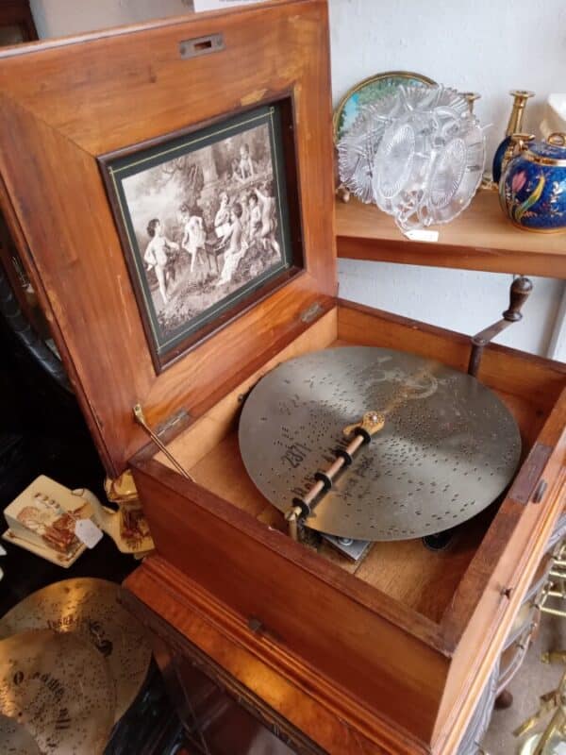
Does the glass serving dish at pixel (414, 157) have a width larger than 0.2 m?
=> Yes
